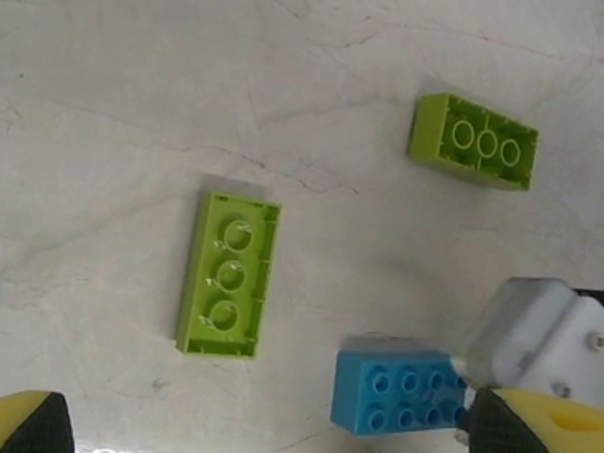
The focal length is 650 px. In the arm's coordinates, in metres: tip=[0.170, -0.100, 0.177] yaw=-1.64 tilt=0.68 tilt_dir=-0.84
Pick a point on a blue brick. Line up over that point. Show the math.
Blue brick: at (395, 387)
Going straight down, the gripper lands at: (43, 282)
Gap right in the image ≈ 0.145 m
Gap up in the image ≈ -0.055 m
Image right, in the arm's axes = (cos(yaw), sin(yaw)) = (cos(-1.64), sin(-1.64)) = (-0.069, -0.998)
Image up, in the arm's axes = (-sin(yaw), cos(yaw)) = (0.998, -0.069)
Move = gap right × image right + gap up × image up = 0.145 × (-0.069, -0.998) + (-0.055) × (0.998, -0.069) = (-0.065, -0.141) m
Target = tip + move = (0.170, -0.100) + (-0.065, -0.141) = (0.105, -0.241) m
Length of the move = √((-0.065)² + (-0.141)²) = 0.155 m
Lined up before the move (within 0.02 m)? 0.155 ≥ 0.02, so no
